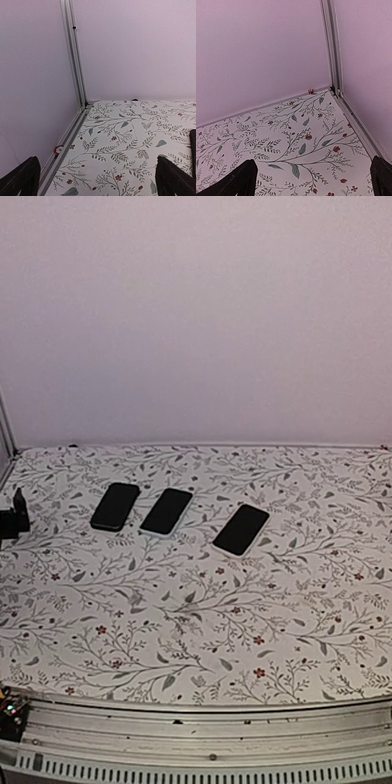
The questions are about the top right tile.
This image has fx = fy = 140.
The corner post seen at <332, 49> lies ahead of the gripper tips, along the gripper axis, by 35.7 cm.
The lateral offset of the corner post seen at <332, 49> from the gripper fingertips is 6.3 cm right.
